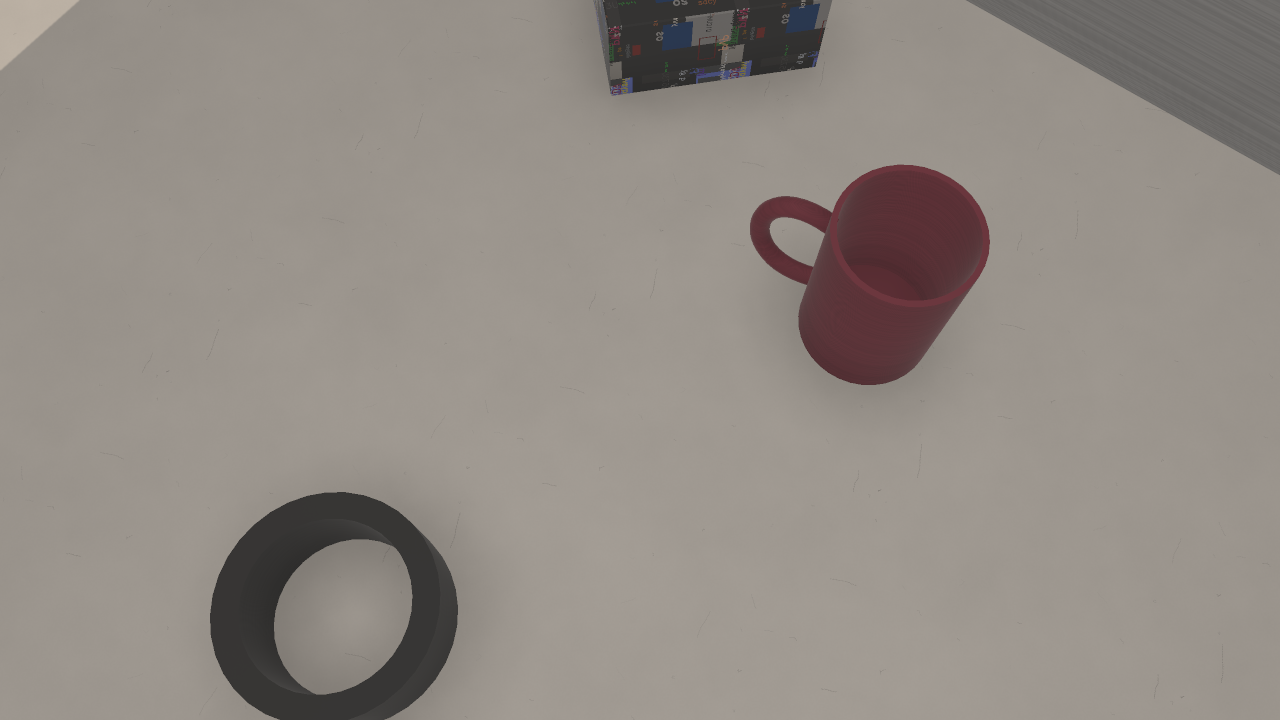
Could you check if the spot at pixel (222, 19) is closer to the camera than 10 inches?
no
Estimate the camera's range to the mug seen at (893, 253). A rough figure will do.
Looks like 22 inches.
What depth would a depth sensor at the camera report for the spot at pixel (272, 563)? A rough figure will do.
19 inches.
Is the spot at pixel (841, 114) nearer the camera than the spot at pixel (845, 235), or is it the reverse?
That would be the spot at pixel (845, 235).
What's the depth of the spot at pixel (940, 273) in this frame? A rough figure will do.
Roughly 21 inches.
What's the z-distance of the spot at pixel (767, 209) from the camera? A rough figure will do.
The depth is 20 inches.
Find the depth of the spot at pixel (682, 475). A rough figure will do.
The depth is 21 inches.
